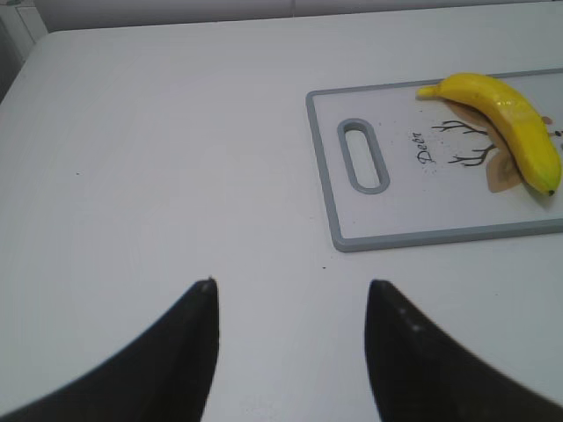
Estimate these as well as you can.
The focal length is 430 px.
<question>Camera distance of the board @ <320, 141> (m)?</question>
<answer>Around 0.474 metres.</answer>
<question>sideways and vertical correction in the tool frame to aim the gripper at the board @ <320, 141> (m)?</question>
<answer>Right by 0.036 metres, then down by 0.034 metres.</answer>
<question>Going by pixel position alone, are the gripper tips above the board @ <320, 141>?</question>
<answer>No.</answer>
